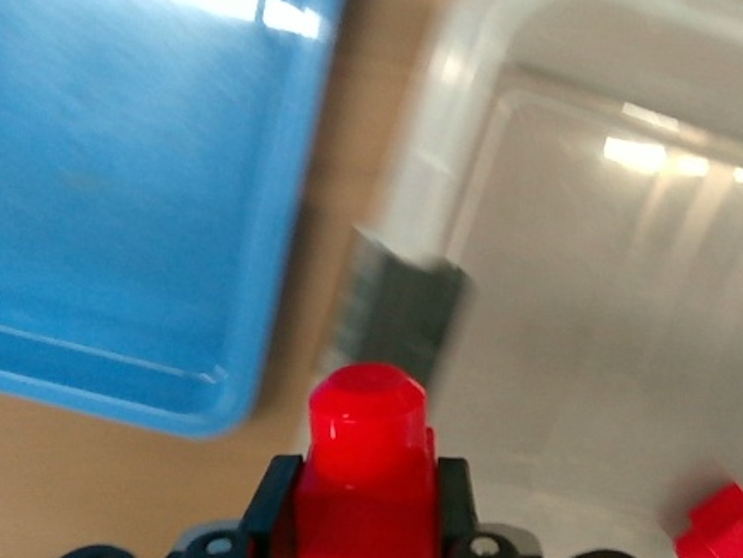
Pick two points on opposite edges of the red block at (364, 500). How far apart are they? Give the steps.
Physical size ≈ 3.0 cm
Endpoints: (296, 502), (435, 499)
Size in pixels = √((435 - 296)² + (502 - 499)²) = 139 px
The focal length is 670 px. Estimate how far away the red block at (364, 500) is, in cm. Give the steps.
Depth = focal length × physical size / size in pixels = 670 × 3.0 / 139 = 14.5 cm
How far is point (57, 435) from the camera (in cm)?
40.7
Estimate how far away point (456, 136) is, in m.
0.199
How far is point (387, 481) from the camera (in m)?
0.140
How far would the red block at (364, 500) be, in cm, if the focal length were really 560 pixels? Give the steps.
Depth = focal length × physical size / size in pixels = 560 × 3.0 / 139 = 12.1 cm
